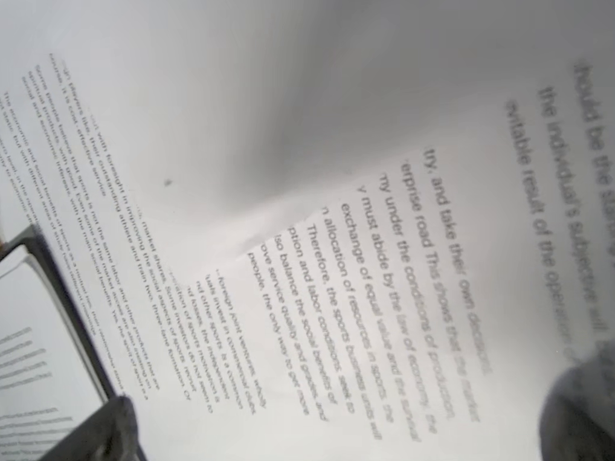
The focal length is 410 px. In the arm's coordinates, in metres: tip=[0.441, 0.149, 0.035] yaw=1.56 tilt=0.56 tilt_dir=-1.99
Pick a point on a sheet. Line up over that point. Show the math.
Sheet: pixel (5, 353)
Spot straight below the gripper: (381, 357)
Gap right in the picture ≈ -0.241 m
Gap up in the picture ≈ -0.080 m
Picture right, in the arm's axes = (cos(yaw), sin(yaw)) = (cos(1.56), sin(1.56)) = (0.011, 1.000)
Picture up, in the arm's axes = (-sin(yaw), cos(yaw)) = (-1.000, 0.011)
Move = gap right × picture right + gap up × picture up = -0.241 × (0.011, 1.000) + (-0.080) × (-1.000, 0.011) = (0.077, -0.242) m
Target = tip + move = (0.441, 0.149) + (0.077, -0.242) = (0.518, -0.093) m
Length of the move = √(0.077² + (-0.242)²) = 0.254 m
Already lined up (within 0.02 m)? 0.254 ≥ 0.02, so no
